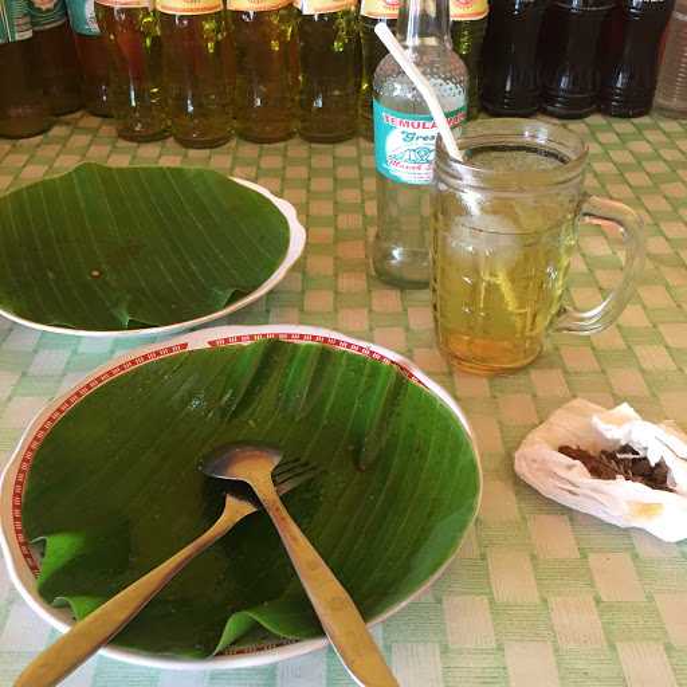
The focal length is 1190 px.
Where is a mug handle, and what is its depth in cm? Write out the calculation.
Location: (629, 267)
Edge pixels: (591, 333), (625, 205)
Apparent size = sqrt((625 - 591)**2 + (333 - 205)**2) = 132 px
Actual size ~ 6.9 cm
Depth = focal length * actual size / apparent size = 1190 * 6.9 / 132 = 62.2 cm
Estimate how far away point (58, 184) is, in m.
0.778
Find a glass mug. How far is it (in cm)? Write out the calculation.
Location: (517, 243)
Edge pixels: (498, 372), (530, 120)
Apparent size = sqrt((530 - 498)**2 + (372 - 120)**2) = 254 px
Actual size ~ 13.5 cm
Depth = focal length * actual size / apparent size = 1190 * 13.5 / 254 = 63.2 cm
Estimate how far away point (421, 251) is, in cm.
74.4
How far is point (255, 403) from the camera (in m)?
0.604
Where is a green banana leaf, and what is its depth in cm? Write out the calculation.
Location: (168, 502)
Edge pixels: (23, 518), (474, 462)
Apparent size = sqrt((474 - 23)**2 + (518 - 462)**2) = 454 px
Actual size ~ 21.1 cm
Depth = focal length * actual size / apparent size = 1190 * 21.1 / 454 = 55.3 cm
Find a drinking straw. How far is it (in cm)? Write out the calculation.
Location: (419, 86)
Edge pixels: (380, 22), (462, 157)
Apparent size = sqrt((462 - 380)**2 + (157 - 22)**2) = 158 px
Actual size ~ 8.1 cm
Depth = focal length * actual size / apparent size = 1190 * 8.1 / 158 = 61.0 cm
